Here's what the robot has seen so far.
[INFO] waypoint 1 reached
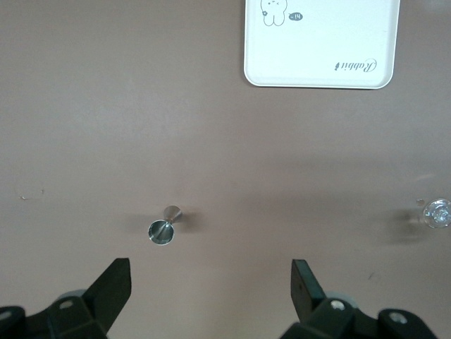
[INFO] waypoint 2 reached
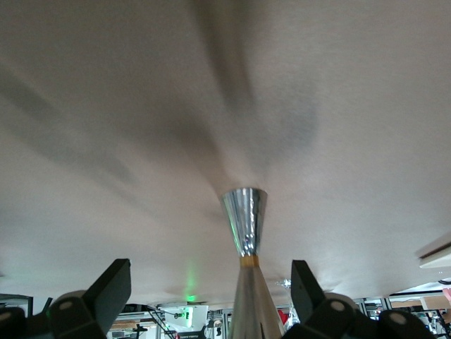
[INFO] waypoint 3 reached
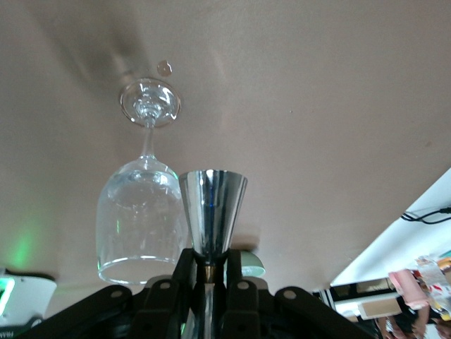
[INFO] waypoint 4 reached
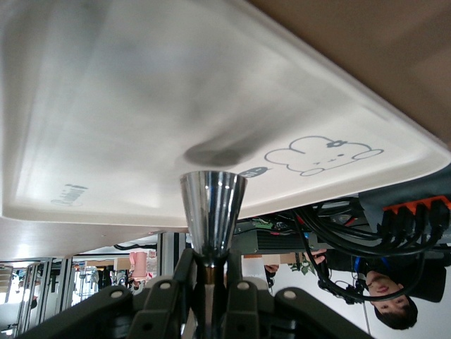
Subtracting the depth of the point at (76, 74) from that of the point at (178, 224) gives eleven inches.
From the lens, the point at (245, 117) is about five inches away.
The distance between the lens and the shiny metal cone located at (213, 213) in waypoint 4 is five inches.
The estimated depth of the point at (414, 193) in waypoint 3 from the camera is twenty-four inches.
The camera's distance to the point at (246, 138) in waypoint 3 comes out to fifteen inches.
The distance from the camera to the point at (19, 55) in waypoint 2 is four inches.
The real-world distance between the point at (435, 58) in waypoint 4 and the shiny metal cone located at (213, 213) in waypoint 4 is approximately four inches.
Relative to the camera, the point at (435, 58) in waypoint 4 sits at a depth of four inches.
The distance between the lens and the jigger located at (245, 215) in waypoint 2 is eight inches.
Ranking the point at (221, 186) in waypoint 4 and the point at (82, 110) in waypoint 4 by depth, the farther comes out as the point at (221, 186) in waypoint 4.
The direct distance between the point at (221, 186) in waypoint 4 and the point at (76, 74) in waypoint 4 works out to three inches.
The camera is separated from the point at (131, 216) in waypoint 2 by ten inches.
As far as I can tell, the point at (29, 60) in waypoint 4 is three inches from the camera.
